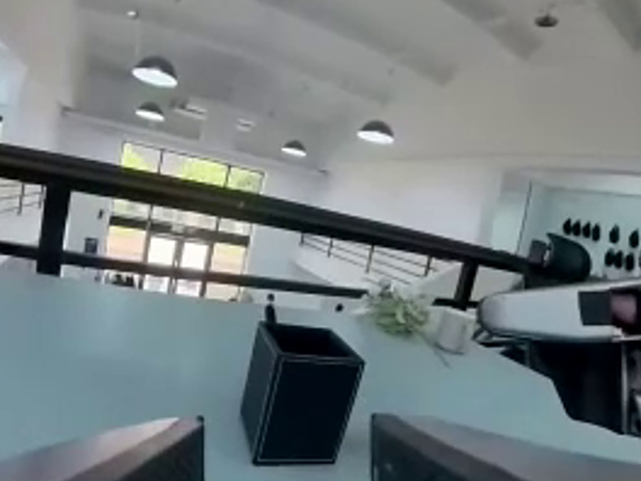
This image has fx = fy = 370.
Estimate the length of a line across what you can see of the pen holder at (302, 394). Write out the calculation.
Real size ~ 14.9 cm
Opposite edges: (284, 464), (315, 329)
Size in the image = sqrt((315 - 284)**2 + (464 - 329)**2) = 139 px
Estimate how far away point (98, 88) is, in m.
6.033
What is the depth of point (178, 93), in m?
6.467
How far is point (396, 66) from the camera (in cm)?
547.3
